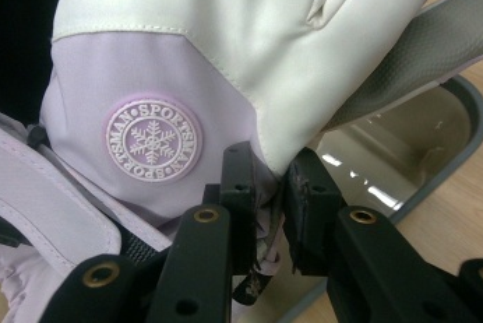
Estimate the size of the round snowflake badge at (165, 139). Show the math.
Real size ≈ 2.7 cm
Endpoints: (106, 139), (200, 139)
Size in the image = 200 - 106 = 94 px
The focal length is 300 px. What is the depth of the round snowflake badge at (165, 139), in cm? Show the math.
Depth = focal length · real size / size in the image = 300 · 2.7 / 94 = 8.6 cm
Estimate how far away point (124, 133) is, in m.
0.086
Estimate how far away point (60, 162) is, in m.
0.115
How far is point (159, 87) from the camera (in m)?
0.082
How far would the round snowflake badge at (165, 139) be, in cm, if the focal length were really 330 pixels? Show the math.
Depth = focal length · real size / size in the image = 330 · 2.7 / 94 = 9.5 cm
